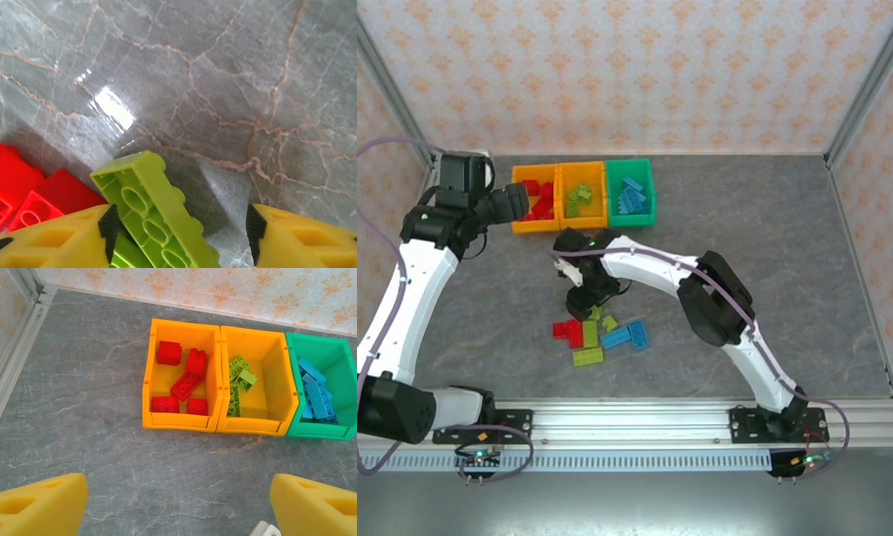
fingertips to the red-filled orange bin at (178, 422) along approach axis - 24 cm
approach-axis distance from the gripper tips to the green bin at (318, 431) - 25 cm
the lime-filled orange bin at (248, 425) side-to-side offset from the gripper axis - Right 11 cm
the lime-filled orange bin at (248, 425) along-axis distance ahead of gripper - 24 cm
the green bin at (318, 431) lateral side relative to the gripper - Right
